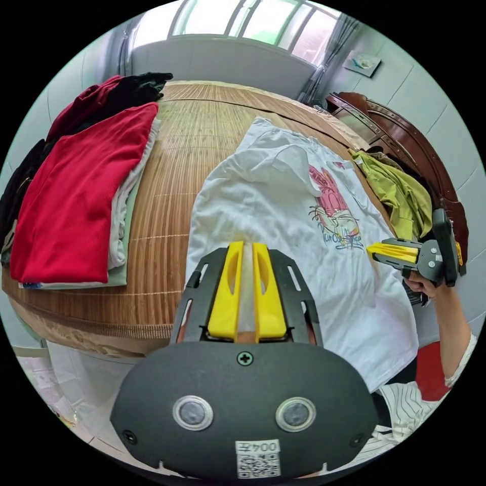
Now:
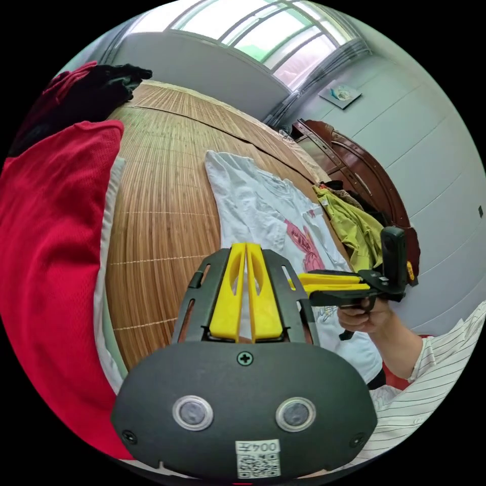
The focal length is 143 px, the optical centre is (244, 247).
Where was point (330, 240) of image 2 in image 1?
[361, 190]
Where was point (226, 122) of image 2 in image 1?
[250, 100]
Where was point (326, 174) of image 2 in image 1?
[367, 144]
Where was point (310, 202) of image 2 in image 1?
[340, 158]
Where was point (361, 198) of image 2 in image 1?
[402, 162]
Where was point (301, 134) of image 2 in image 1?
[337, 107]
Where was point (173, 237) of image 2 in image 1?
[192, 159]
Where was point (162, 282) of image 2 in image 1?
[178, 178]
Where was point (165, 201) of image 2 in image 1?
[190, 144]
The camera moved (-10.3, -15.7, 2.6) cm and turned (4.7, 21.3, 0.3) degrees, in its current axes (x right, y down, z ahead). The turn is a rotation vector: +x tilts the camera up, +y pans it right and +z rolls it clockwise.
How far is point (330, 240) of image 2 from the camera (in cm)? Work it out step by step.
In image 1: (361, 190)
Lens distortion: too large to triangulate
Depth by eye ≈ 55.4 cm
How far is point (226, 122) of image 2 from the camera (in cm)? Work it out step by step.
In image 1: (250, 100)
Lens distortion: too large to triangulate
Depth by eye ≈ 62.7 cm
